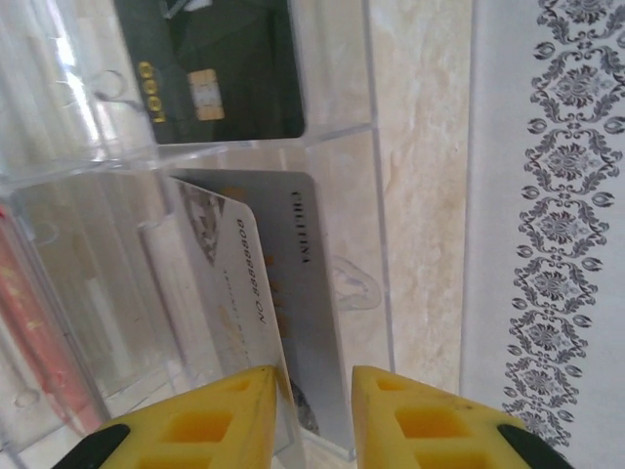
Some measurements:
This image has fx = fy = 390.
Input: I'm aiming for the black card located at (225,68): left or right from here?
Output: left
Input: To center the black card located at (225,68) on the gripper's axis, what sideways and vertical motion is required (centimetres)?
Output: left by 1.9 centimetres / up by 7.0 centimetres
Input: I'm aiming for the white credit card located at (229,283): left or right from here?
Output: left
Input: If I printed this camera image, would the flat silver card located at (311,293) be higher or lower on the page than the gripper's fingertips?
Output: higher
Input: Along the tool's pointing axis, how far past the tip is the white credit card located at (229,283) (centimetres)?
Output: about 2.2 centimetres
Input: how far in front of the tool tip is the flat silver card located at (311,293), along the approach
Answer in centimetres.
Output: about 1.3 centimetres
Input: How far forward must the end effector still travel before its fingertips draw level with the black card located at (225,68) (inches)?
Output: about 0.8 inches
